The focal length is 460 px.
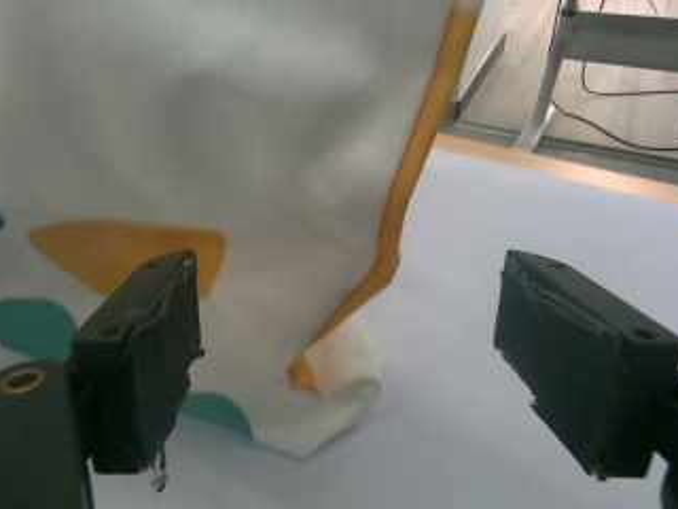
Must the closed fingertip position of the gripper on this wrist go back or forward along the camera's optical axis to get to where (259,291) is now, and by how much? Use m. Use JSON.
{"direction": "forward", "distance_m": 0.061}

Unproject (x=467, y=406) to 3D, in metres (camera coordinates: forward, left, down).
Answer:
(0.248, -0.067, 0.080)

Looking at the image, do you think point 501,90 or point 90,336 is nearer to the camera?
point 90,336

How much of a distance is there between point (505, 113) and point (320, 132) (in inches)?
72.30

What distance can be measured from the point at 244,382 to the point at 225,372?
10 millimetres

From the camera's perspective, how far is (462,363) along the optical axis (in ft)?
0.874

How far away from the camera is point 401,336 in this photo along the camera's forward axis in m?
0.280

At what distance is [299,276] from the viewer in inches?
6.56

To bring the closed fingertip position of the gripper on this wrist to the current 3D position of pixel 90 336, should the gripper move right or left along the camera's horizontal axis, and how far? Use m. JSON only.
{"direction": "left", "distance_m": 0.039}

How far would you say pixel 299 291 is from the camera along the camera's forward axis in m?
0.170

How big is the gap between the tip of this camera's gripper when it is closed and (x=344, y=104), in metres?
0.051

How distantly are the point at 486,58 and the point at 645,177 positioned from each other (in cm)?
78.4

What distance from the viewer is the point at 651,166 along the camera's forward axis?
61.70 inches

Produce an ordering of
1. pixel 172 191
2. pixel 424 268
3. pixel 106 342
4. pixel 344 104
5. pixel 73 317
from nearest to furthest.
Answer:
pixel 106 342
pixel 344 104
pixel 172 191
pixel 73 317
pixel 424 268

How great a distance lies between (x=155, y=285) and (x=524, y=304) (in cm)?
7.3

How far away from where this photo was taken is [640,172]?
1544 millimetres

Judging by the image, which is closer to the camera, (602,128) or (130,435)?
(130,435)

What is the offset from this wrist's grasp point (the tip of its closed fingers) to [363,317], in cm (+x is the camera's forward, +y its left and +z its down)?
(17.7, -1.3, 3.3)

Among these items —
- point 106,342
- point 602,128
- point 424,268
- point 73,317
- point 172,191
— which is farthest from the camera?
point 602,128

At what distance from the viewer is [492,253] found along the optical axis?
0.329m

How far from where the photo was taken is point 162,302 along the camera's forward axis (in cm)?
8.2

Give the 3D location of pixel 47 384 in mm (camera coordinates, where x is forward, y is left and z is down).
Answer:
(64, 42, 19)

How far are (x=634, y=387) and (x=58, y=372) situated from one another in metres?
0.087

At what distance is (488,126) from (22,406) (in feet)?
6.009

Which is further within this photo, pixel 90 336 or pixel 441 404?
pixel 441 404

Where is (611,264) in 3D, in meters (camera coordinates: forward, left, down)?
(0.320, -0.182, 0.006)

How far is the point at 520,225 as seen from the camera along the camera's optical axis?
34.9cm
